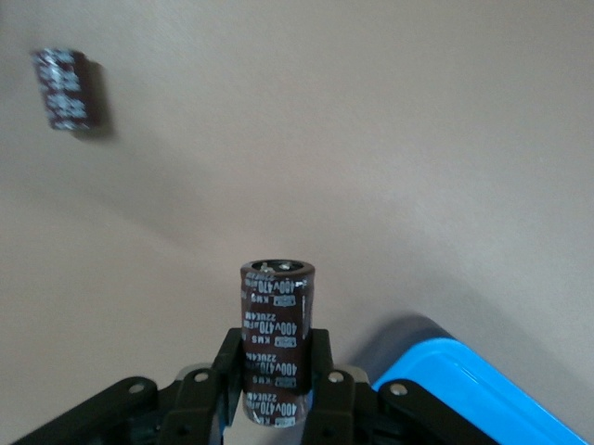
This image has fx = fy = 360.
[INFO] distance camera to point <127, 310>: 11.5 in.
[INFO] range to the dark brown electrolytic capacitor @ <275, 320>: 5.1 in.
[INFO] the bright-blue tray @ <482, 394> z-depth: 13.7 in.
[INFO] point <126, 384> distance from lens: 4.4 in.
[INFO] point <579, 326>/point <463, 139> farther from lens: Point <579, 326>.
[INFO] 3D distance between the dark brown electrolytic capacitor @ <275, 320> and the bright-blue tray @ <482, 394>: 12.4 in.
[INFO] spatial distance point <544, 266> to point <415, 160>: 6.2 in.
